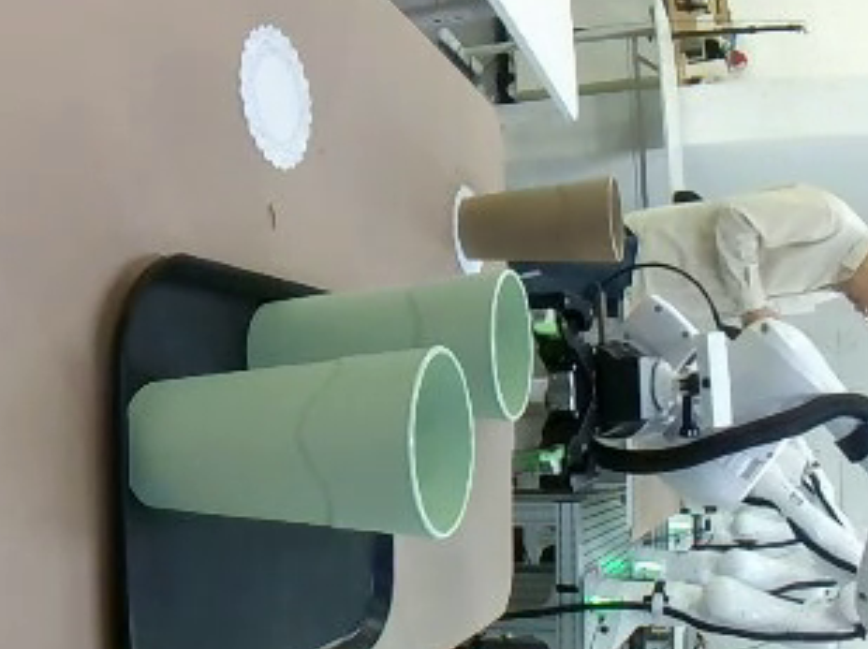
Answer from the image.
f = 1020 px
Tip to tip, the brown cup at pixel (x=543, y=217) measures about 166 millimetres.
The physical width of the brown cup at pixel (x=543, y=217) comes out to 76 millimetres.
Measured in 3D, the distance from the brown cup at pixel (x=543, y=217) to the tray at pixel (x=237, y=582) is 539 millimetres.
Of the brown cup at pixel (x=543, y=217) and the tray at pixel (x=237, y=582), the one with the larger depth is the brown cup.
